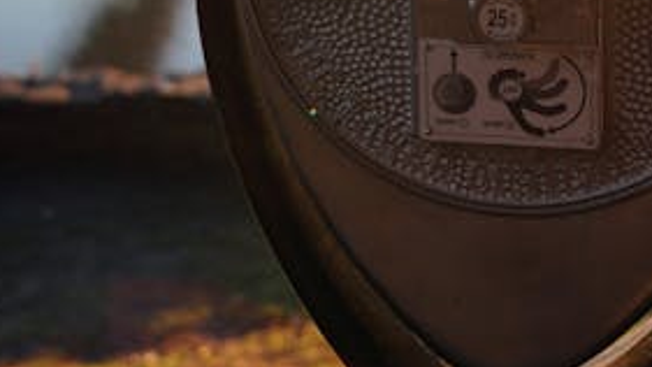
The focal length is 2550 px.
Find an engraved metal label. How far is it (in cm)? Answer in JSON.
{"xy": [509, 94], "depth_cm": 157.0}
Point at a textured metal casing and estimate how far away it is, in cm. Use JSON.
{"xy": [611, 22], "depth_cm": 155.8}
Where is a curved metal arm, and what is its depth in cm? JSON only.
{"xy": [646, 342], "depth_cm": 161.0}
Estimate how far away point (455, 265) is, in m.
1.613
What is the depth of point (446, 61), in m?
1.583
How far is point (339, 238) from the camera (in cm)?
164.5
